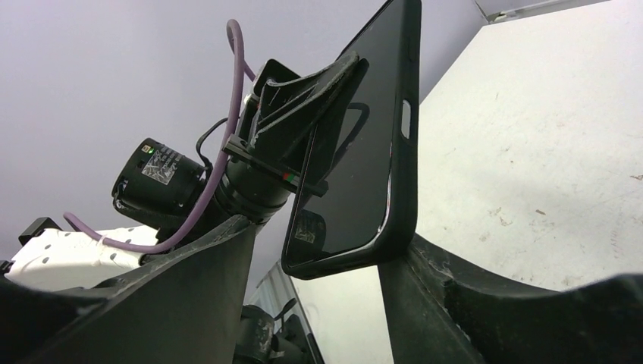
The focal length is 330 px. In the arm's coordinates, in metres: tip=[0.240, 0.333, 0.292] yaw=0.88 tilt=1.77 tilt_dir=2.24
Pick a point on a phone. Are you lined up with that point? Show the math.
Phone: at (351, 225)
Going straight down, the gripper lands at: (312, 221)
Gap right in the picture: about 0.024 m
Gap up in the picture: about -0.024 m
Picture right, in the arm's axes = (cos(yaw), sin(yaw)) = (cos(0.88), sin(0.88)) = (0.637, 0.771)
Picture up, in the arm's axes = (-sin(yaw), cos(yaw)) = (-0.771, 0.637)
Move = gap right * picture right + gap up * picture up = 0.024 * (0.637, 0.771) + (-0.024) * (-0.771, 0.637) = (0.034, 0.003) m
New position = tip + move = (0.240, 0.333) + (0.034, 0.003) = (0.274, 0.336) m
Distance to move = sqrt(0.034^2 + 0.003^2) = 0.034 m
Lined up (within 0.02 m)? 0.034 >= 0.02, so no
